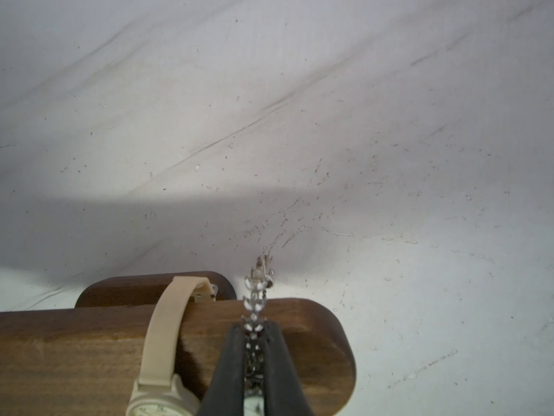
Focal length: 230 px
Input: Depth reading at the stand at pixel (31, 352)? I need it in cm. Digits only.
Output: 10.1
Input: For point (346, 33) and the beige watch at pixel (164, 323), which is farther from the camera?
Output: point (346, 33)
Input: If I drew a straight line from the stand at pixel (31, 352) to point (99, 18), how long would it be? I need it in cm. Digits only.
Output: 25.0
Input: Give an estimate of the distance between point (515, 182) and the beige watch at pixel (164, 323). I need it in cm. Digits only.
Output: 24.7
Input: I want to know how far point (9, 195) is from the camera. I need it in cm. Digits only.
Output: 18.8
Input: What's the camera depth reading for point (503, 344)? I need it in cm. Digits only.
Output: 18.5
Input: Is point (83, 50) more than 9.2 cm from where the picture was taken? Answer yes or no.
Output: Yes.
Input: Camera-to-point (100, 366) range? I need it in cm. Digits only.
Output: 10.0
